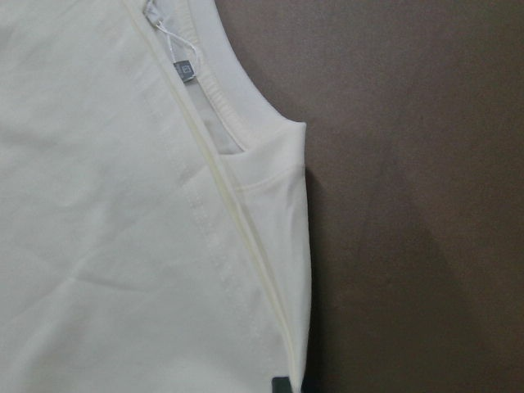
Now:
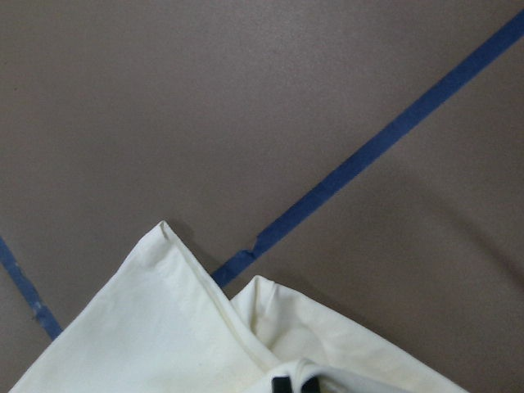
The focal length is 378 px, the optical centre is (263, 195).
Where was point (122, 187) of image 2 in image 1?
out of view
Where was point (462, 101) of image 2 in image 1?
out of view
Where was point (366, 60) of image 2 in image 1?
out of view
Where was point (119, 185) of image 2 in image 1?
out of view
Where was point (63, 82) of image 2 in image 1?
out of view
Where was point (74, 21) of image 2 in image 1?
out of view
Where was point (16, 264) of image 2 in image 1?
out of view
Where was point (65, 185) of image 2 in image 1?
out of view
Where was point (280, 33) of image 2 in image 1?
out of view
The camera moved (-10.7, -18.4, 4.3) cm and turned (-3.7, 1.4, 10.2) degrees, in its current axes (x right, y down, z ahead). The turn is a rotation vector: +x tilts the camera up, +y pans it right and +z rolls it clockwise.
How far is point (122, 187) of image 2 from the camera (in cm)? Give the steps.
In image 1: out of view, so can't triangulate
Depth by eye ≈ 23.2 cm
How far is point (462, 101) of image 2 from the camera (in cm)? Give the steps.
In image 1: out of view, so can't triangulate
Depth by eye ≈ 19.2 cm
